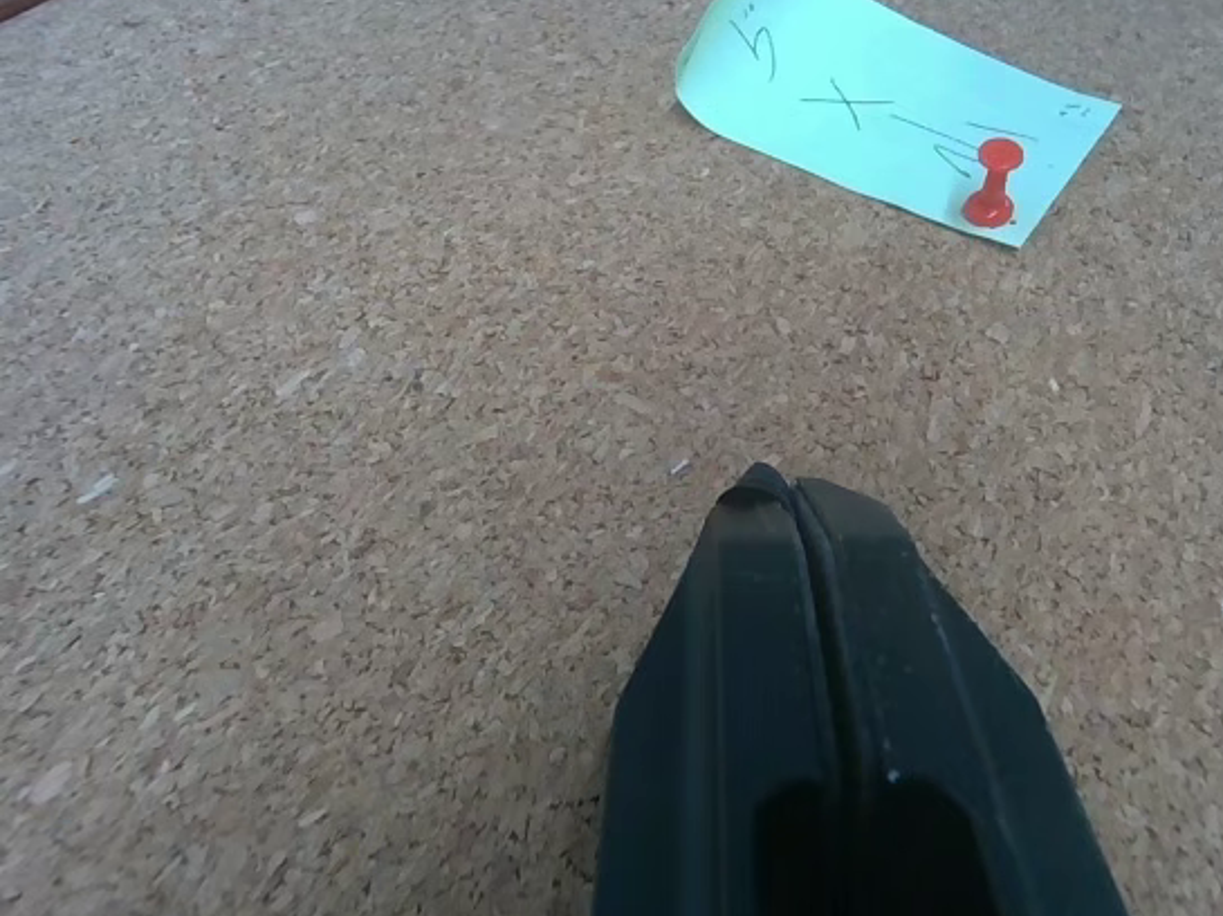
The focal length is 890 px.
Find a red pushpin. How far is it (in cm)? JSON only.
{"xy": [988, 185], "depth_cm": 14.1}
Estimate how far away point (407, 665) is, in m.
0.095
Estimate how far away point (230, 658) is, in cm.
9.5
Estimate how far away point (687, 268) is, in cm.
13.6
